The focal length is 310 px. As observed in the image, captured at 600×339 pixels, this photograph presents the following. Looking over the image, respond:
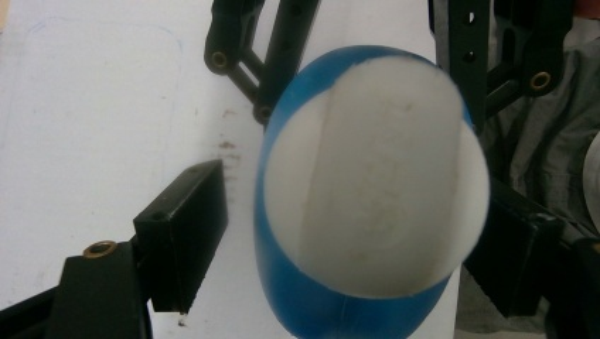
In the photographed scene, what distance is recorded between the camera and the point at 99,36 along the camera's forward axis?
32.5cm

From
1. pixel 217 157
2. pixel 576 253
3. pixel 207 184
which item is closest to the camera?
pixel 576 253

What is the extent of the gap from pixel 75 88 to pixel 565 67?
61.9cm

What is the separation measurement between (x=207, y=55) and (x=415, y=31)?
0.898ft

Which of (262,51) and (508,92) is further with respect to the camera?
(262,51)

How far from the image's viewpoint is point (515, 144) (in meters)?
0.41

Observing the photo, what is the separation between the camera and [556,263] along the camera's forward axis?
0.220 ft

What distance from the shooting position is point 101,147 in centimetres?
31.6

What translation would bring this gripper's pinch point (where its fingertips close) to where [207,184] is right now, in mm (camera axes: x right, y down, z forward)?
(-37, -3, -22)

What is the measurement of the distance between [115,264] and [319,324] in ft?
0.17

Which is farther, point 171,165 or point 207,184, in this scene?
point 171,165

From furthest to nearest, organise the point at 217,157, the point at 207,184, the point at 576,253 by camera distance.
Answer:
the point at 217,157 > the point at 207,184 > the point at 576,253

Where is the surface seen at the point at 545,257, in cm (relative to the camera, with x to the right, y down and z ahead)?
(5.4, 2.0, 6.8)

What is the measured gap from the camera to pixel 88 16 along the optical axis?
328 mm

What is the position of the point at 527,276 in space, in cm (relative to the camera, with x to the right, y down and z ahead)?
(5.1, 2.4, 6.9)

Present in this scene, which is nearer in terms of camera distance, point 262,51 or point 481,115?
point 481,115

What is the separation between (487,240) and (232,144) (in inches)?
10.26

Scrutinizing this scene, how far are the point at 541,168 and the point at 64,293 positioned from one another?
50.1cm

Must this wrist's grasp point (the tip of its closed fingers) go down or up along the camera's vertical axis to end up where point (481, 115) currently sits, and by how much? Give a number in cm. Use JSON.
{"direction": "up", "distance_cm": 2.5}

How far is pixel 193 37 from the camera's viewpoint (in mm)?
319

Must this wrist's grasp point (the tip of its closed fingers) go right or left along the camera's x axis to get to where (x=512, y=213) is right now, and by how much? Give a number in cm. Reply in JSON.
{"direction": "right", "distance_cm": 4.0}

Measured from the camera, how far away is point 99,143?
1.039ft

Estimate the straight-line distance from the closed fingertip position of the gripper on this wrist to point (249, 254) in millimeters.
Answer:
209

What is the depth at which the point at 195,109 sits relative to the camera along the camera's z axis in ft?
1.03

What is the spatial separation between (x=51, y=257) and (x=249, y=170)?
0.730ft

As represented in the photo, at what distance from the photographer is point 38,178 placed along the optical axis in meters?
0.32

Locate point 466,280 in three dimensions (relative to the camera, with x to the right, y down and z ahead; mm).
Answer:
(203, 136, 374)
